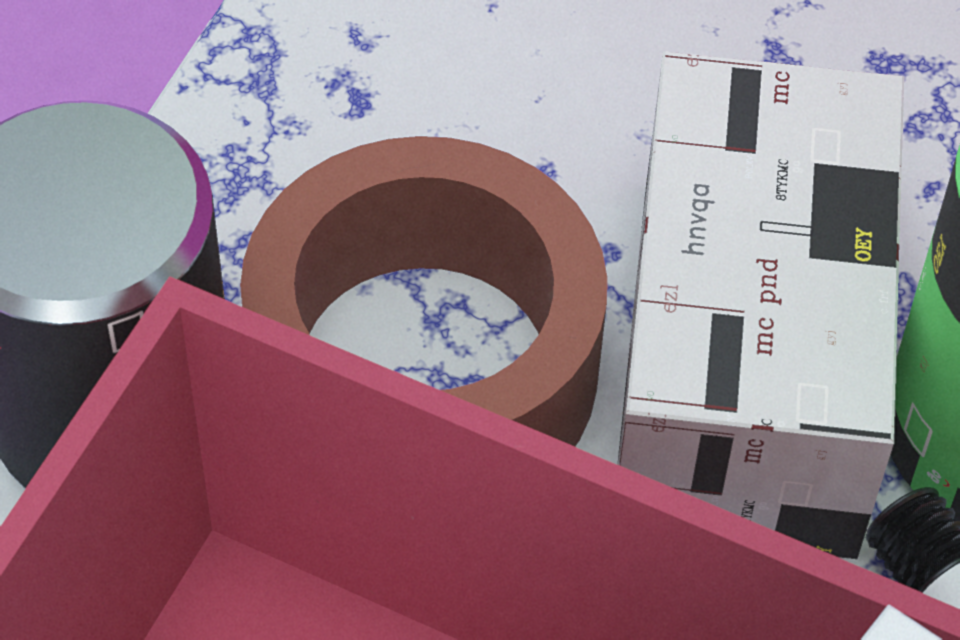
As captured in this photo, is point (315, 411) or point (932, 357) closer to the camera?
point (315, 411)

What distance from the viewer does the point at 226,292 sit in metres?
0.775

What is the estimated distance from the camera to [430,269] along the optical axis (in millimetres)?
781

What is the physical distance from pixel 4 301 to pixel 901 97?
0.274 metres

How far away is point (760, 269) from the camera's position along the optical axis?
0.701 m

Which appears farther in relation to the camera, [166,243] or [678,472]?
[678,472]

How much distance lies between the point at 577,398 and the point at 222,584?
11.6 cm

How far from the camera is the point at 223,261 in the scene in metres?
0.781

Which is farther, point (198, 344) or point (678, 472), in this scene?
point (678, 472)

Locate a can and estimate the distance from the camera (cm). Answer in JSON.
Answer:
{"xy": [87, 255], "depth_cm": 64.7}

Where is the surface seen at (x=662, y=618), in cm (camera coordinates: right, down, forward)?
(4.7, 7.7, 63.9)

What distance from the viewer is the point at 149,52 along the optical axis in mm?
1886

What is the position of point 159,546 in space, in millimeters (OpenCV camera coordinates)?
(-89, 63, 685)

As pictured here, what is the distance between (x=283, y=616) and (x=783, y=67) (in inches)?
8.72

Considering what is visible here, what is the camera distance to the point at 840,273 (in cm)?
70.0

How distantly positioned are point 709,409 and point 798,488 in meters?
0.042

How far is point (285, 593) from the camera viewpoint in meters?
0.713

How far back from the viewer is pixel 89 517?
2.047ft
